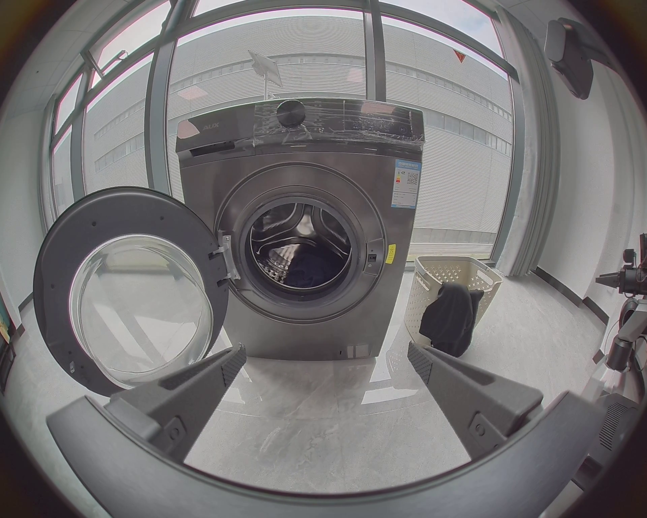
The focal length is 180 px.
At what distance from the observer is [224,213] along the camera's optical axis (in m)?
0.391

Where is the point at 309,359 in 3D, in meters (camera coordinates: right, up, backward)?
(-0.057, -0.398, -0.634)

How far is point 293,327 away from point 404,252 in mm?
411

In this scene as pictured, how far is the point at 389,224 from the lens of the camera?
40.5 centimetres

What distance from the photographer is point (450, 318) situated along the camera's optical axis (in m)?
0.511

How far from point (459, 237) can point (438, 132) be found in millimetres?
897

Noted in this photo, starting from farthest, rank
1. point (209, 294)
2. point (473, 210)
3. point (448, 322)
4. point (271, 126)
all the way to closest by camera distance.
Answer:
point (473, 210) → point (448, 322) → point (209, 294) → point (271, 126)

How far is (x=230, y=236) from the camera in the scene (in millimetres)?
419

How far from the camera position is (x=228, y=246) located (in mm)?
428

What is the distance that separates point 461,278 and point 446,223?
67.6cm

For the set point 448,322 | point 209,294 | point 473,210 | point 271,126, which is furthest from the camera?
point 473,210

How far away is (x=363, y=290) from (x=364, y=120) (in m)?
0.427

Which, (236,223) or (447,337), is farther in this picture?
(447,337)

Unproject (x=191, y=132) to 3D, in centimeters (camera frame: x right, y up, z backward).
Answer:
(-30.4, 29.1, -28.7)

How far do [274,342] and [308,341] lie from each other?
12.7cm

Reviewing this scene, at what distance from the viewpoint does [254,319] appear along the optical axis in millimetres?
534

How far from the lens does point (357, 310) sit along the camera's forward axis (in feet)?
1.710

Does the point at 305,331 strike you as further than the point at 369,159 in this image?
Yes

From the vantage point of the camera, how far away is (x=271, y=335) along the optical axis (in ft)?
1.865

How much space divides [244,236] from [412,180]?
0.427 meters

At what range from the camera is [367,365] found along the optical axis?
2.066ft

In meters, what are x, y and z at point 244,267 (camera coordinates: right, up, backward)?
(-0.216, -0.023, -0.456)

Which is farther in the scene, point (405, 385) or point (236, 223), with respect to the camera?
point (405, 385)
